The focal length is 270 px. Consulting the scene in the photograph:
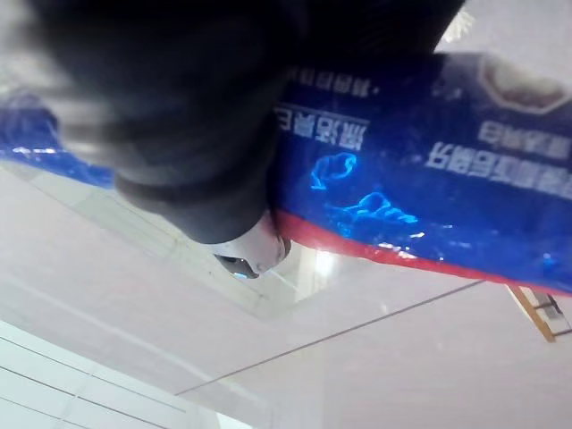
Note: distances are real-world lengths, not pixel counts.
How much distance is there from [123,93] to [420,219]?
78 mm

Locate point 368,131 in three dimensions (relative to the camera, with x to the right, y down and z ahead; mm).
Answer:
(23, -23, 67)

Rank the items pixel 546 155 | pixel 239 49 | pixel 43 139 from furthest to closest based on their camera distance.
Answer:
pixel 43 139
pixel 546 155
pixel 239 49

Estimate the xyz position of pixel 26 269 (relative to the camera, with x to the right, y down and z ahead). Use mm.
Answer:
(-594, 105, 628)

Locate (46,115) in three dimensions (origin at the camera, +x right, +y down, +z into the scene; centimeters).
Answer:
(-8.8, -4.1, 10.1)

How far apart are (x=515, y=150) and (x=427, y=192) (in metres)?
0.03

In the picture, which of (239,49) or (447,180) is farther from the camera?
(447,180)

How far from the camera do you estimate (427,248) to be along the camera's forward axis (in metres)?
0.08

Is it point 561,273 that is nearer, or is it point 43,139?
point 561,273

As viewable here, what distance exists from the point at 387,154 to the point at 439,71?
22mm

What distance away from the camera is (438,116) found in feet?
0.21

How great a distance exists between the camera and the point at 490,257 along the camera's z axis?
0.08 metres

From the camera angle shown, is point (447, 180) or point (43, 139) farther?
point (43, 139)

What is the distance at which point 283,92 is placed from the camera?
7.5cm

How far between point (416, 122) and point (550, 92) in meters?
0.04

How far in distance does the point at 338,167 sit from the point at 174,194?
46 mm

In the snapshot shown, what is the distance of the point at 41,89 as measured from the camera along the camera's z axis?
0.05m

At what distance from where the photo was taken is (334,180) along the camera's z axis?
0.272 ft

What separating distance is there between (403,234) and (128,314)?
739 millimetres

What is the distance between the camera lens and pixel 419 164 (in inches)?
2.67

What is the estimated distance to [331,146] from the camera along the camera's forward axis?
0.250 ft

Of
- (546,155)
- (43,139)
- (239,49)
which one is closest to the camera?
(239,49)

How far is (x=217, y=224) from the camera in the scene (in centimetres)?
7.3
